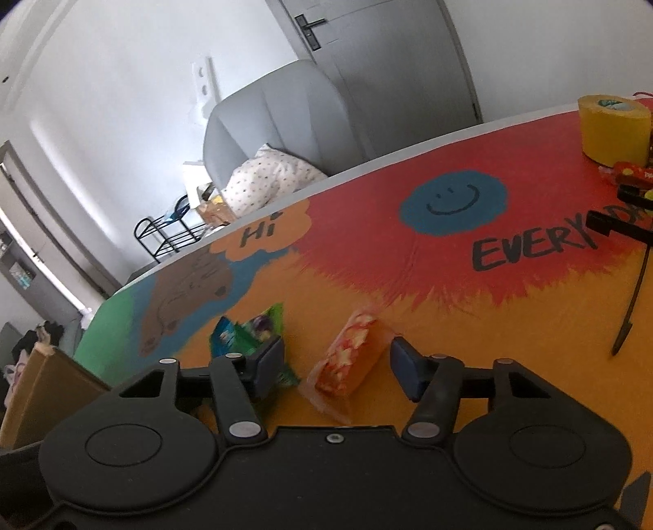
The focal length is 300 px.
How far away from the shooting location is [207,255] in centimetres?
38.1

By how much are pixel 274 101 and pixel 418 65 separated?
3.535 ft

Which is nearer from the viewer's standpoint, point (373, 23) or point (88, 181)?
point (373, 23)

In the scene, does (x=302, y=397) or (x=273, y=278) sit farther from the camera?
(x=273, y=278)

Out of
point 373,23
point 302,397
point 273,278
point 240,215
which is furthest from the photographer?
point 373,23

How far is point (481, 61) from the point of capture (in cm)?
114.7

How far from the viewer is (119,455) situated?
0.039 meters

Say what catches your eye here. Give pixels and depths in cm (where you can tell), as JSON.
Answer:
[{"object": "yellow tape roll", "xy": [614, 126]}, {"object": "green packet", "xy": [265, 326], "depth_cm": 19.4}, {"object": "orange snack packet", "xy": [351, 358], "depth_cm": 15.0}]

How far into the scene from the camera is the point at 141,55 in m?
1.266

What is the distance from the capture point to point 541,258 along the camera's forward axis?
16.4cm

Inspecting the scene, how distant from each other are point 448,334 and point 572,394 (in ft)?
0.262

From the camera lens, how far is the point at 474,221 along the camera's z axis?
21.4 centimetres

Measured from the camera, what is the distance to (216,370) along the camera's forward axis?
8.5 centimetres

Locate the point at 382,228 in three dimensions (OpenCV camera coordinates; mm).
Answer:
(40, -35, 257)

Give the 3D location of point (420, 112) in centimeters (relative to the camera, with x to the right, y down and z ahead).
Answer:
(50.3, -93.1, 158.7)

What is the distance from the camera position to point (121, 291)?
47.7cm

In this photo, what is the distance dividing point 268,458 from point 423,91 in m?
1.867

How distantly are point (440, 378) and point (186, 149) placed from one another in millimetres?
2120
